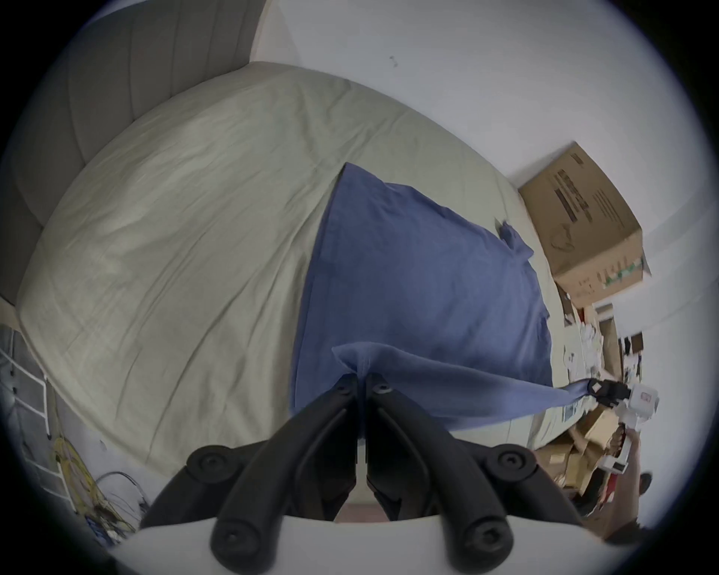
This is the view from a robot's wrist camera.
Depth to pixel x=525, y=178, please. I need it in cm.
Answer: 86 cm
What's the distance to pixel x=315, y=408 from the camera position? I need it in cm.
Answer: 7 cm
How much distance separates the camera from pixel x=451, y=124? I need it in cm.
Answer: 73 cm
